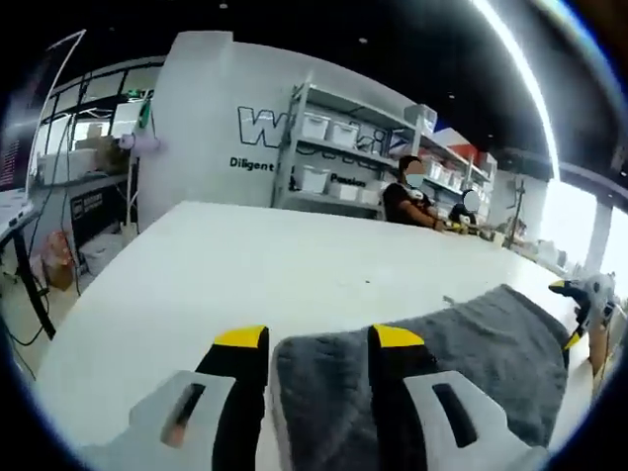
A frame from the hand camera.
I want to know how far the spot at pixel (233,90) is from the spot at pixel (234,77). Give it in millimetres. roughly 178 millimetres
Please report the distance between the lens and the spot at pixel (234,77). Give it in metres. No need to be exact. roughly 1.80 metres
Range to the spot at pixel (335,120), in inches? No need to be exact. roughly 96 inches
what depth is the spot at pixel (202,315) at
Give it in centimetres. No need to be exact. roughly 21 centimetres
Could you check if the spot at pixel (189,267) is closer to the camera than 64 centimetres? yes
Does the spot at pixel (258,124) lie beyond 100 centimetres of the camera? yes
